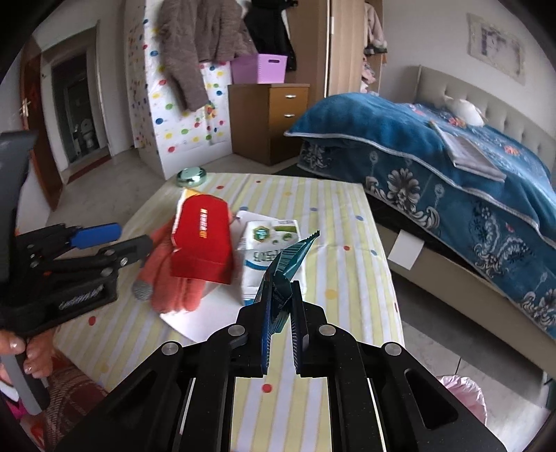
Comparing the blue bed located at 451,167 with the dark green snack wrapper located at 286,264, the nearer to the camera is the dark green snack wrapper.
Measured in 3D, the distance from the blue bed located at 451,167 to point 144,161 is 213 cm.
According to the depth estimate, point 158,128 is 110 cm from the camera.
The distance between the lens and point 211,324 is 20 cm.
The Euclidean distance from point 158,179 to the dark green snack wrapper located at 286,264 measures 161 cm.
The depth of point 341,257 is 28 cm.
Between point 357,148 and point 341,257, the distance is 34 cm.
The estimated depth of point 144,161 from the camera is 159 cm.
